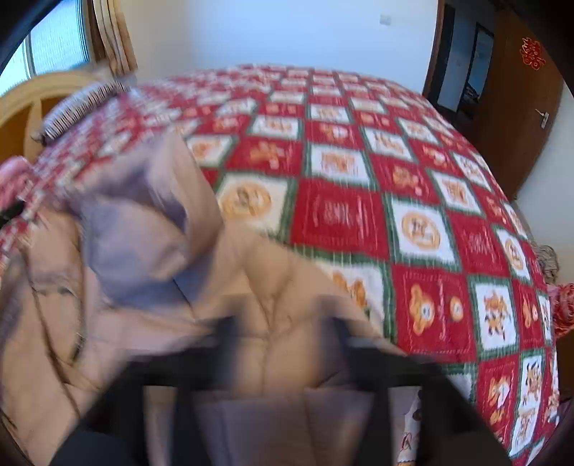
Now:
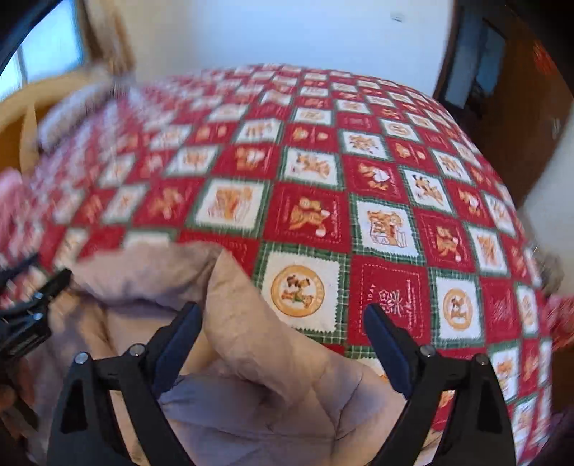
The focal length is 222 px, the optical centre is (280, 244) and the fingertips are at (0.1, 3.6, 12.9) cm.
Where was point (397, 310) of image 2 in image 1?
[346, 219]
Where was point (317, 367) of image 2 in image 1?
[247, 245]
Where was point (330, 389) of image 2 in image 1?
[260, 270]
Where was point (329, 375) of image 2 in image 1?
[259, 251]
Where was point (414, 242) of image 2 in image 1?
[367, 174]
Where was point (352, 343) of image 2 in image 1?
[294, 241]
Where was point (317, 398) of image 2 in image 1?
[249, 285]
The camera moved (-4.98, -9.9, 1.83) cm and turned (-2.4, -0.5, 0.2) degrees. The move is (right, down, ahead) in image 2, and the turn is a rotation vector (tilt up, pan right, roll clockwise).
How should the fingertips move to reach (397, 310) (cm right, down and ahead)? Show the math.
Match in image 1: (346, 219)
Lens distortion: too large to triangulate
Depth ≈ 19.1 cm
Right of the camera ≈ 11.7 cm
Down from the camera ≈ 6.5 cm
From the fingertips = (right, down, depth) - fingertips = (11.7, 6.5, 19.1) - (0.1, 3.6, 12.9) = (11.6, 2.9, 6.2) cm
Is that point where the fingertips would close? no
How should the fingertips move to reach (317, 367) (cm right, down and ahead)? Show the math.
Match in image 1: (247, 245)
Lens distortion: too large to triangulate
Depth ≈ 14.1 cm
Right of the camera ≈ 2.7 cm
Down from the camera ≈ 8.9 cm
From the fingertips = (right, down, depth) - fingertips = (2.7, 8.9, 14.1) - (0.1, 3.6, 12.9) = (2.6, 5.3, 1.2) cm
Is that point where the fingertips would close? no
